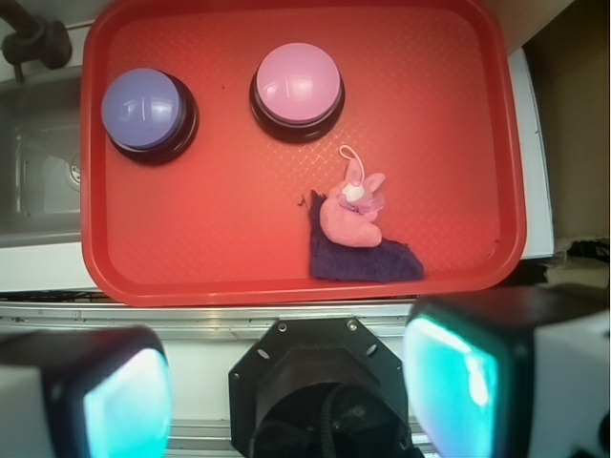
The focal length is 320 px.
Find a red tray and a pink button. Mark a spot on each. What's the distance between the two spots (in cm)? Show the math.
Red tray: pixel (190, 228), depth ≈ 29.0 cm
Pink button: pixel (297, 89), depth ≈ 26.4 cm
Difference in the image plane ≈ 15.3 cm
Depth difference = 29.0 - 26.4 = 2.6 cm
Straight-line distance = sqrt(difference in the image plane^2 + depth difference^2) = sqrt(15.3^2 + 2.6^2) = 15.5 cm
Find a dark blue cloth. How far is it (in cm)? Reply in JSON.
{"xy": [363, 258], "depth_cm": 27.4}
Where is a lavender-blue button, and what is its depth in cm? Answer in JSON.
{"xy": [146, 114], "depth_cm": 26.1}
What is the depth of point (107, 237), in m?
0.29
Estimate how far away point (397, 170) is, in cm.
29.7
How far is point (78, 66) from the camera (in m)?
0.29
